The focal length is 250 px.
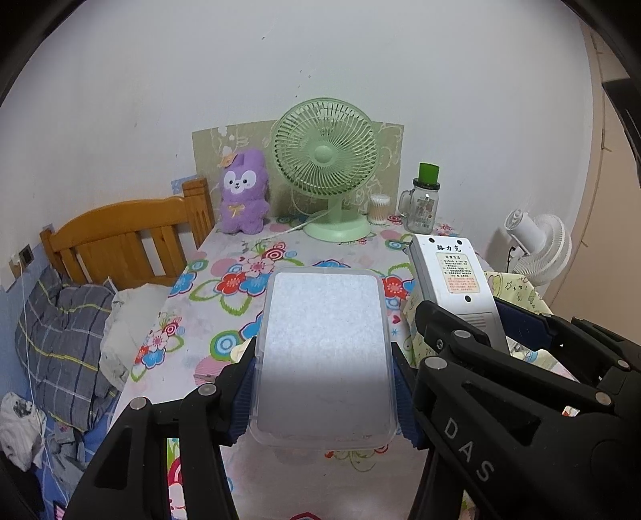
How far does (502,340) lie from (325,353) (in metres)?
0.100

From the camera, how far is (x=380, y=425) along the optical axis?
0.081 metres

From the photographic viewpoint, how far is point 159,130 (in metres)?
0.499

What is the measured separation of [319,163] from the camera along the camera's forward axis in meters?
0.430

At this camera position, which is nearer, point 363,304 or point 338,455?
point 363,304

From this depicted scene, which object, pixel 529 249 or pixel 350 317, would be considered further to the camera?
pixel 529 249

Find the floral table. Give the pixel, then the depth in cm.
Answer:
[240,264], 49.6 cm

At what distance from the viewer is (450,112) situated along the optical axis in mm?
537

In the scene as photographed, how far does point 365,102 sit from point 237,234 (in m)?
0.496

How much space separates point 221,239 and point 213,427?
1.973 feet

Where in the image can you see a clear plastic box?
(325,352)

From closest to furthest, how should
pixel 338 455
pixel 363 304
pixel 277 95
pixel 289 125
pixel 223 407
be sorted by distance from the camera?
pixel 223 407 → pixel 363 304 → pixel 338 455 → pixel 289 125 → pixel 277 95

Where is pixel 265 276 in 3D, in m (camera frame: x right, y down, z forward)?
(-0.110, -0.006, 0.462)

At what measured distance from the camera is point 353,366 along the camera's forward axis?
0.094 meters

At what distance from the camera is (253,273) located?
47.2 centimetres

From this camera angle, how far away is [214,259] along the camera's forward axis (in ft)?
1.687

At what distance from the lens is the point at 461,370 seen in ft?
0.204

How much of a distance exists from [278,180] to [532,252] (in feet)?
2.872

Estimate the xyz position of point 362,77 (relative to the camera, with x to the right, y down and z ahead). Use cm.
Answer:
(10.4, -53.4, 48.4)
